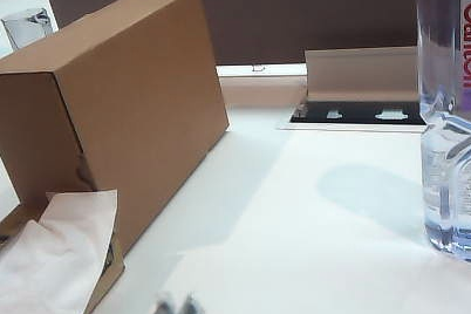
Operator: If the brown box @ (108, 91) stays put, which way does the tissue pack go to reach it, right or left?
Robot: right
Operator: Would moving right or moving left take the gripper away from the bottle?
Robot: left
Operator: in the photo, does the brown box @ (108, 91) have to go down or up to get to the tissue pack?
Robot: down
